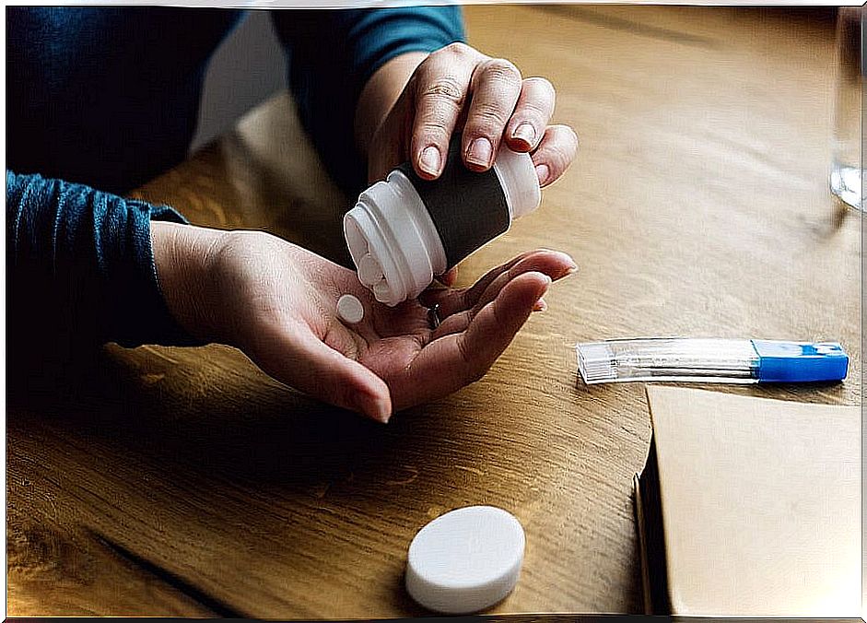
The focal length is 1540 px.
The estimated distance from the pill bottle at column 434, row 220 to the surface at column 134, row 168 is 8.4 in.
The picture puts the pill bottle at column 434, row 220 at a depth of 23.7 in.
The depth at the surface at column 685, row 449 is 23.1 in.
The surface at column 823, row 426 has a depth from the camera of 24.2 in.
